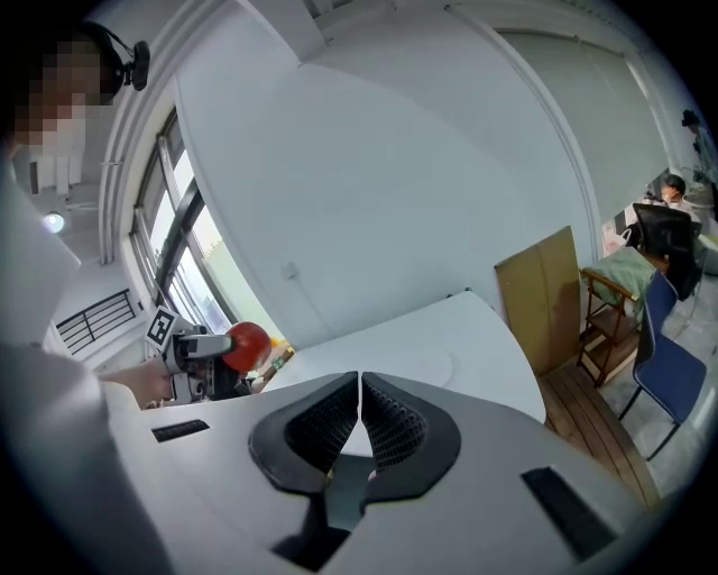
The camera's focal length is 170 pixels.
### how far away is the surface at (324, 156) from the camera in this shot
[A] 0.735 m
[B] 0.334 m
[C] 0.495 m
A

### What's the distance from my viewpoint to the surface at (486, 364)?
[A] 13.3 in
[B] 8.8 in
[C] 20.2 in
A

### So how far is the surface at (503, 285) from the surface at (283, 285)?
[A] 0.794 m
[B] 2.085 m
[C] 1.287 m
C

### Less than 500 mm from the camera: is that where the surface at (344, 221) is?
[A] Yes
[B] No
B

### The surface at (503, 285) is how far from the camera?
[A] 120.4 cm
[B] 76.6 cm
B

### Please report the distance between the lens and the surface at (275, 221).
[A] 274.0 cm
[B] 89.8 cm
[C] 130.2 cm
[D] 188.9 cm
B

